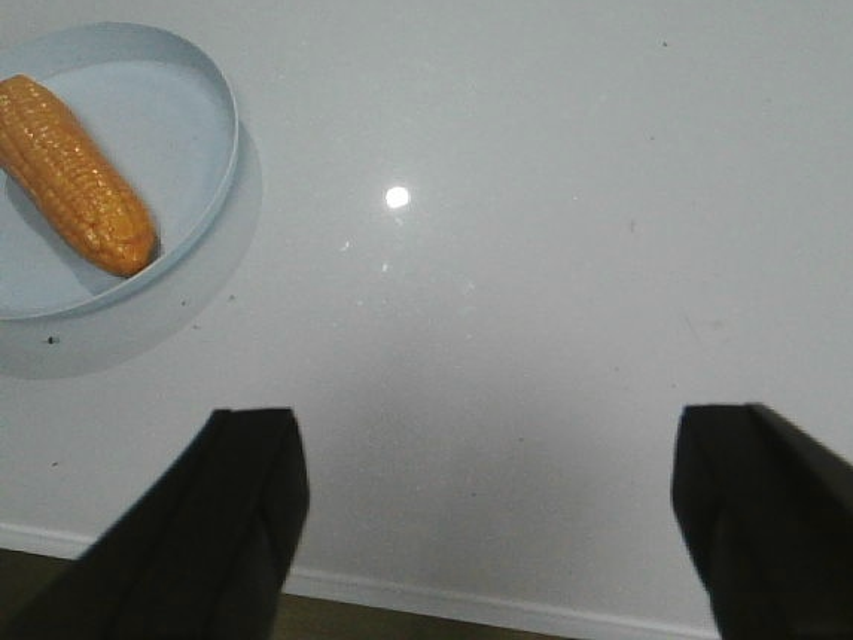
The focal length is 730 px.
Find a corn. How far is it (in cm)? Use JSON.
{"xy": [51, 157], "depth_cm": 35.1}
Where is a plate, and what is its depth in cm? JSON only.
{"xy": [154, 100], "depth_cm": 42.1}
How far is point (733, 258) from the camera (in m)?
0.35
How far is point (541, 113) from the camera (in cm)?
39.8
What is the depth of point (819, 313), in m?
0.34
